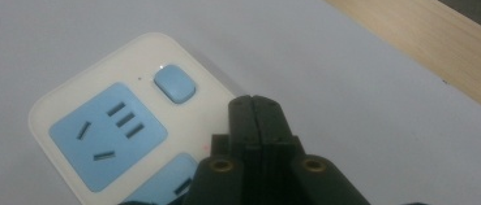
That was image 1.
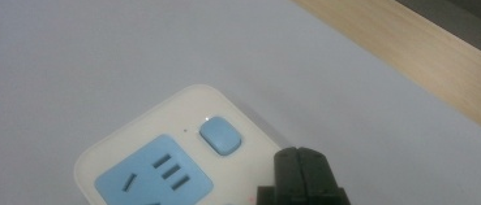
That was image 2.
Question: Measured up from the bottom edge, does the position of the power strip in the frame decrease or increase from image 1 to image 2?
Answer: decrease

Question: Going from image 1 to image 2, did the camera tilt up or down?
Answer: up

